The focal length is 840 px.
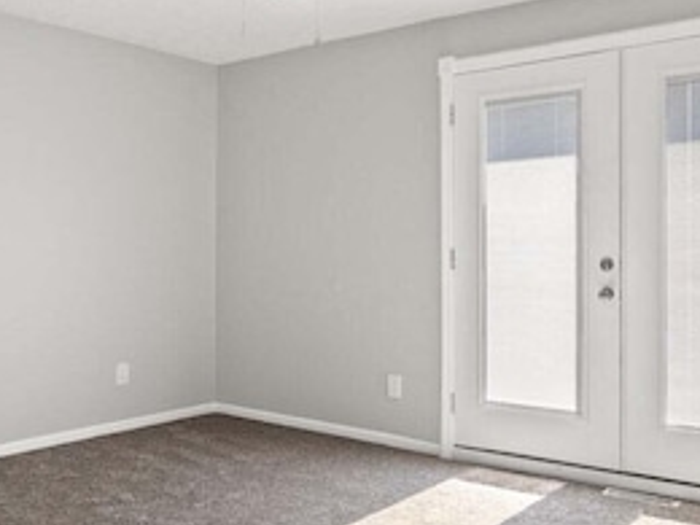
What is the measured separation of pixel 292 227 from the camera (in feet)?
17.0

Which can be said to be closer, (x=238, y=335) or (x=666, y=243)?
(x=666, y=243)

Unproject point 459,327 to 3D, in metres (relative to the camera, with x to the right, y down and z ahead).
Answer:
(0.58, 0.34, 4.45)

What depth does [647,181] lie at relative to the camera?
379 centimetres

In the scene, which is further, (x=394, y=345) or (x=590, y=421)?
(x=394, y=345)

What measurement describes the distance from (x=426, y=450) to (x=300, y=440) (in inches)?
29.5

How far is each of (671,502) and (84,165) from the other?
3549 mm

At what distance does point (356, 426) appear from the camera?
193 inches

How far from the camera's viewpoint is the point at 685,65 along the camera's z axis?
3.68m

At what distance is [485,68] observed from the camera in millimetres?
4309

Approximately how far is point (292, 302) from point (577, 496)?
214cm

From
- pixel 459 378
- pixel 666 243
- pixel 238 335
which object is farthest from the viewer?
pixel 238 335

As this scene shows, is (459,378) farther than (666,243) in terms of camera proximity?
Yes

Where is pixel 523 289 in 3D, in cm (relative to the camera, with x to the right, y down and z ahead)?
(87, 14, 422)

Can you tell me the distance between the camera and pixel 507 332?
4.28m

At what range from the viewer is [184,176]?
5408 millimetres

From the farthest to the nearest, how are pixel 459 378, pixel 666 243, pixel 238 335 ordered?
pixel 238 335, pixel 459 378, pixel 666 243

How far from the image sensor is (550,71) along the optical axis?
4.09 metres

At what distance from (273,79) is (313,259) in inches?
46.8

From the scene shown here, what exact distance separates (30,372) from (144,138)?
155 centimetres

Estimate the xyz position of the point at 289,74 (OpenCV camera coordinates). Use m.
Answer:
(-0.38, -1.17, 5.21)

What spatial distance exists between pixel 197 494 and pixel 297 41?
269cm

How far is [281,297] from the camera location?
5.24 meters
